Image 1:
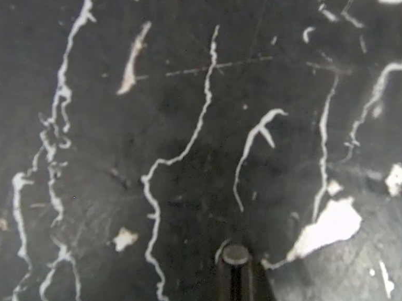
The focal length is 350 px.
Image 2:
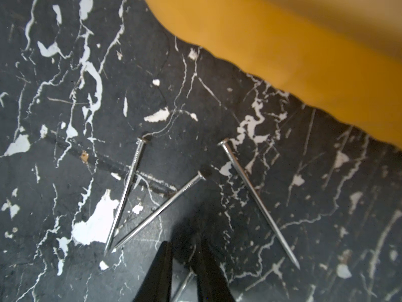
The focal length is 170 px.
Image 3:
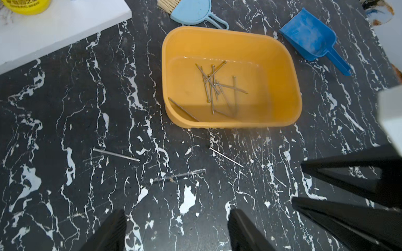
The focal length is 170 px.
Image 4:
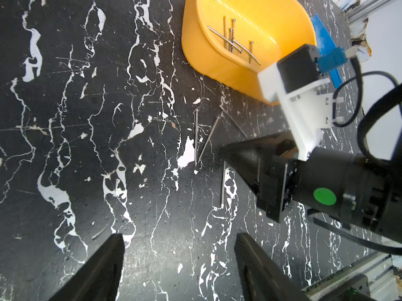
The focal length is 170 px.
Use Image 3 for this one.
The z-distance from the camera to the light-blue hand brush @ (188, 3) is 37.3 centimeters.
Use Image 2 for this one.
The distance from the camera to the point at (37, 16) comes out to 9.8 centimeters.
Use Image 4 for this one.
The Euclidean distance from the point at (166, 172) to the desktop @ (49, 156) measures 12.0 centimeters.
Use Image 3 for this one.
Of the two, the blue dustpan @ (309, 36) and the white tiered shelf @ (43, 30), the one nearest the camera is the white tiered shelf.
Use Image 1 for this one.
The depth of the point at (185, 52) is 7.9 centimeters.
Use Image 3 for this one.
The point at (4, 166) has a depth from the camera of 21.1 centimeters.
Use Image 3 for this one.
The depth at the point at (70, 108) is 25.5 centimeters.
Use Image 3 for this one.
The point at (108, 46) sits 30.0 centimeters from the camera.
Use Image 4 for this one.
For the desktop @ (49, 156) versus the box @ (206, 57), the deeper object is the box.
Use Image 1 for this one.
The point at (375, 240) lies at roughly 9.1 centimeters from the camera.
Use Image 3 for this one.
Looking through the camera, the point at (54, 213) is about 22.1 centimeters away.
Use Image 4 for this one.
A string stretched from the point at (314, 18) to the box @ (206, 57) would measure 45.5 centimeters.
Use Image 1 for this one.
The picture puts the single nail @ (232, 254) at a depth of 9.5 centimeters.
